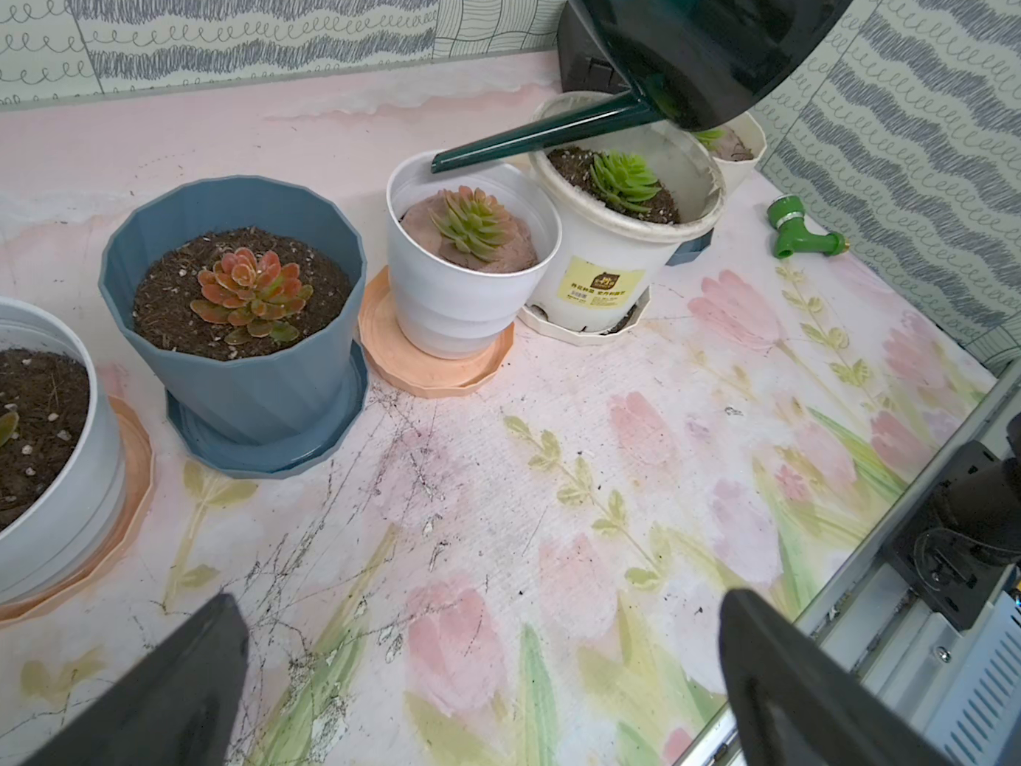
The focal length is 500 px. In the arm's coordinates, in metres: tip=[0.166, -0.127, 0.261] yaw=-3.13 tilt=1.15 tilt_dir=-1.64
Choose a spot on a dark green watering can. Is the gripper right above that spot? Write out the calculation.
Dark green watering can: at (703, 7)
Going straight down, the gripper lands at: (403, 716)
Gap right in the picture ≈ 0.118 m
Gap up in the picture ≈ 0.278 m
Picture right, in the arm's axes = (cos(yaw), sin(yaw)) = (cos(-3.13), sin(-3.13)) = (-1.000, -0.012)
Picture up, in the arm's axes = (-sin(yaw), cos(yaw)) = (0.012, -1.000)
Move = gap right × picture right + gap up × picture up = 0.118 × (-1.000, -0.012) + 0.278 × (0.012, -1.000) = (-0.115, -0.279) m
New position = tip + move = (0.166, -0.127) + (-0.115, -0.279) = (0.051, -0.406) m
Length of the move = √((-0.115)² + (-0.279)²) = 0.302 m
Lined up (within 0.02 m)? 0.302 ≥ 0.02, so no
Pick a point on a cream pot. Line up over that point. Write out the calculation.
Cream pot: at (618, 261)
Going straight down, the gripper lands at: (403, 716)
Gap right in the picture ≈ 0.135 m
Gap up in the picture ≈ 0.267 m
Picture right, in the arm's axes = (cos(yaw), sin(yaw)) = (cos(-3.13), sin(-3.13)) = (-1.000, -0.012)
Picture up, in the arm's axes = (-sin(yaw), cos(yaw)) = (0.012, -1.000)
Move = gap right × picture right + gap up × picture up = 0.135 × (-1.000, -0.012) + 0.267 × (0.012, -1.000) = (-0.132, -0.269) m
New position = tip + move = (0.166, -0.127) + (-0.132, -0.269) = (0.034, -0.396) m
Length of the move = √((-0.132)² + (-0.269)²) = 0.300 m
Lined up already (within 0.02 m)? 0.300 ≥ 0.02, so no
